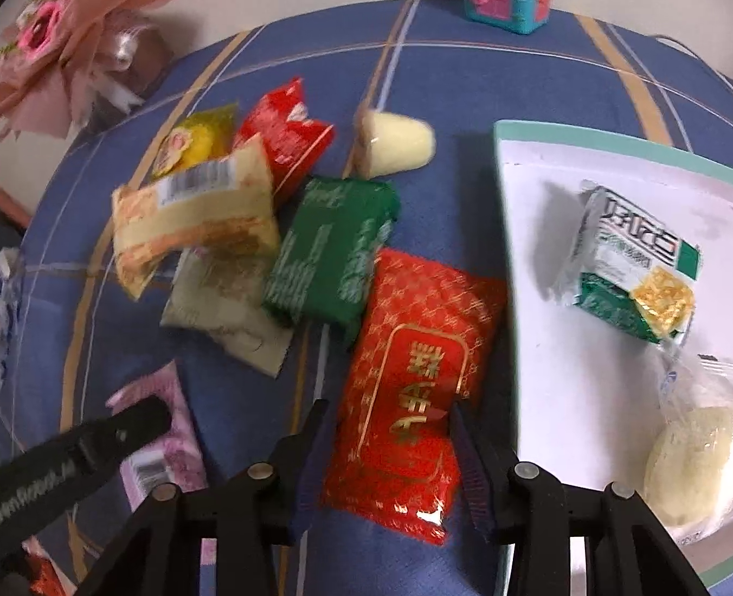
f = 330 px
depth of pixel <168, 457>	4.9 in.
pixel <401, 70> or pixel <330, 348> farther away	Pixel <401, 70>.
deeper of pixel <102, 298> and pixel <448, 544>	Pixel <102, 298>.
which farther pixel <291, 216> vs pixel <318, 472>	Pixel <291, 216>.
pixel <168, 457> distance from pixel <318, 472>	3.6 in.
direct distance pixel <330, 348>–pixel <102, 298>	8.0 in.
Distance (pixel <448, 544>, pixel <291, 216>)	7.1 in.
